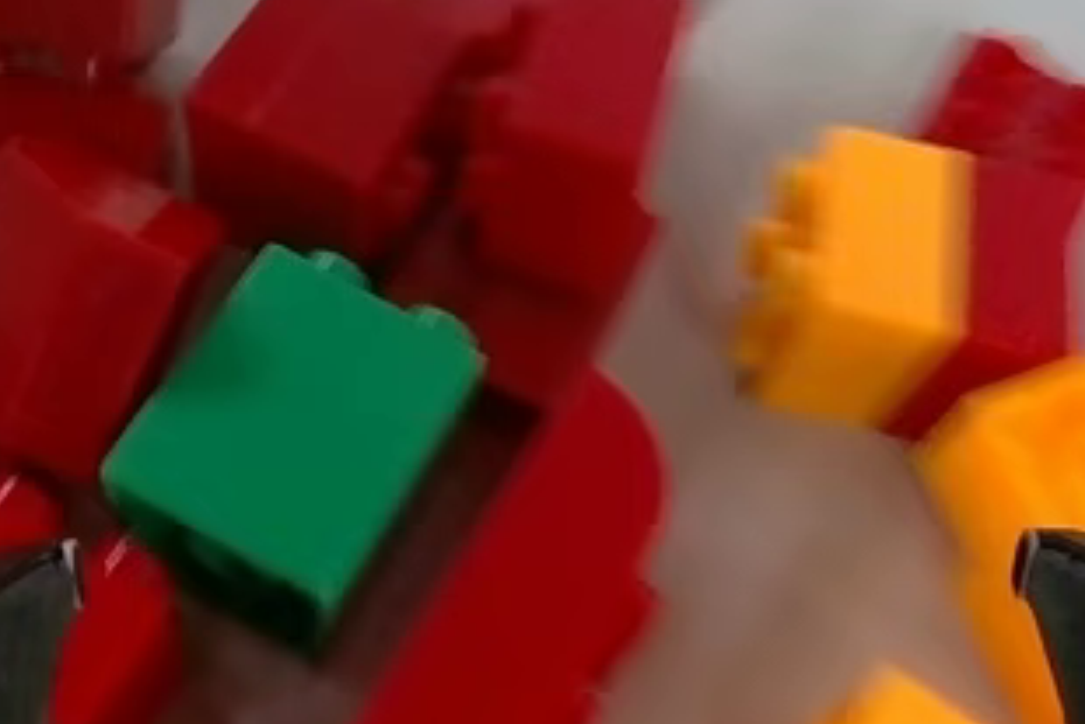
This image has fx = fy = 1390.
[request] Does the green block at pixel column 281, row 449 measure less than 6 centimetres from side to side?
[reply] Yes
